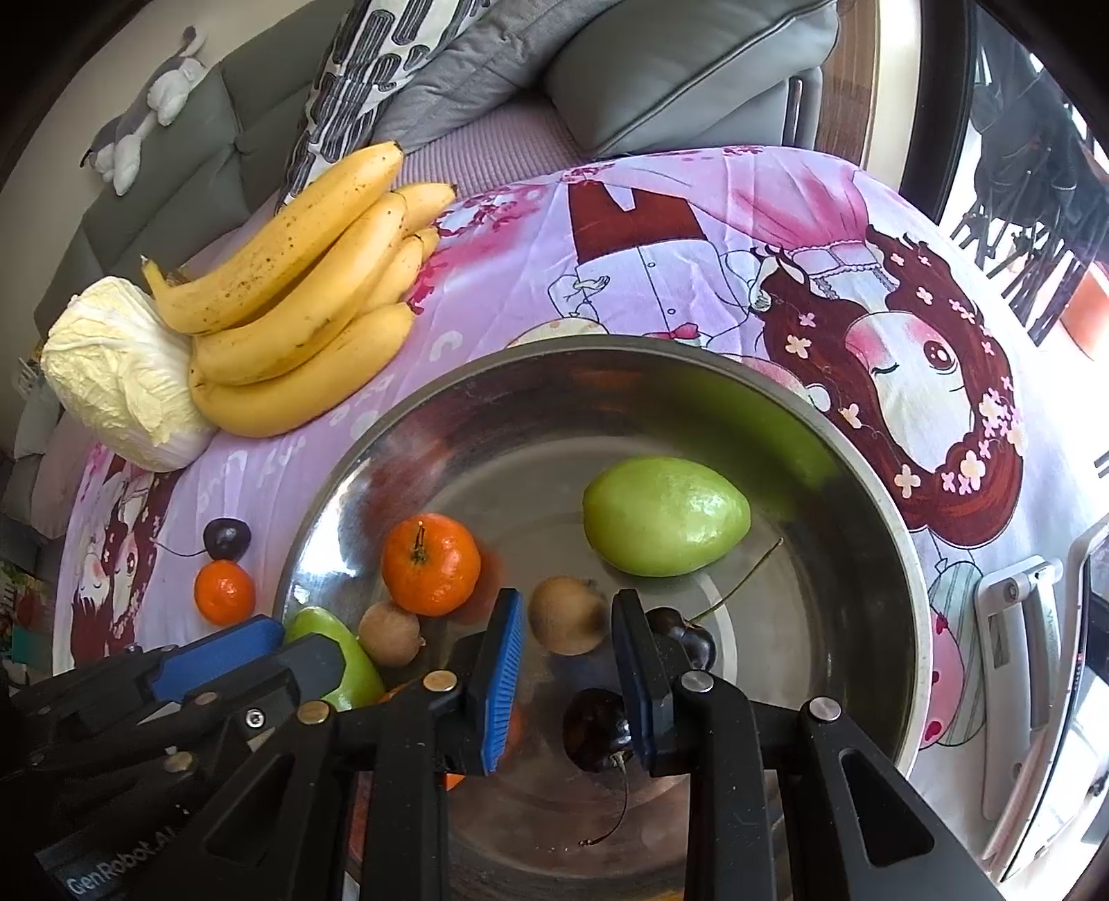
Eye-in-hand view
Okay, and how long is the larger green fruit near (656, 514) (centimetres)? 5.4 centimeters
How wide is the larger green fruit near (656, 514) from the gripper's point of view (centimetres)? 3.7 centimeters
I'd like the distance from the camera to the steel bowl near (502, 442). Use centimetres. 17.6 centimeters
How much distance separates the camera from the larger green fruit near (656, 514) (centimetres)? 12.2 centimeters
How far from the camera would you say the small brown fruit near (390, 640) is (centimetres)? 14.1 centimeters
